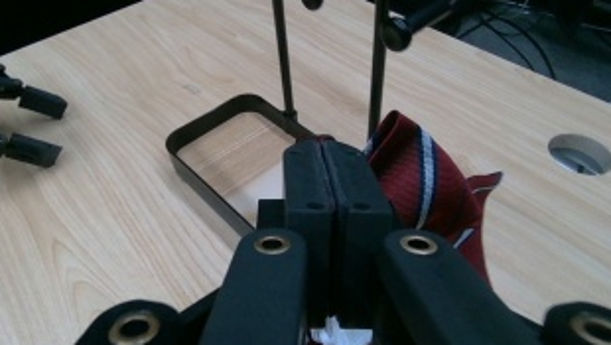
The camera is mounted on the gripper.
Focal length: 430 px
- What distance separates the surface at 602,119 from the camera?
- 40.2 cm
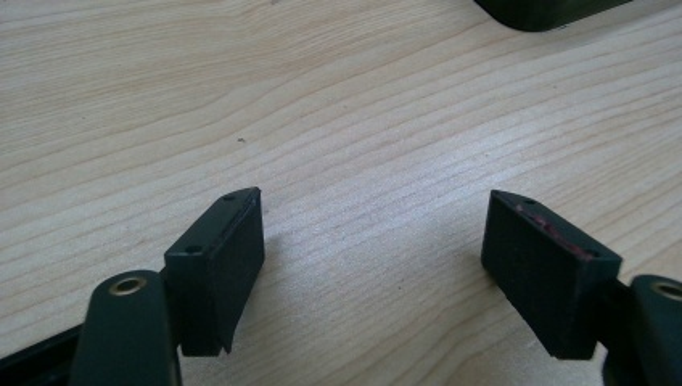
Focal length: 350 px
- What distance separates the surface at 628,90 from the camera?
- 14.5 cm
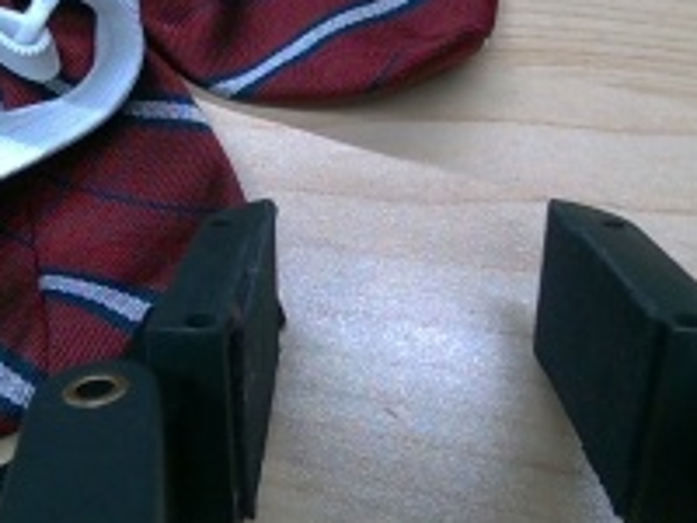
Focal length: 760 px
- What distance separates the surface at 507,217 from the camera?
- 12.4 cm
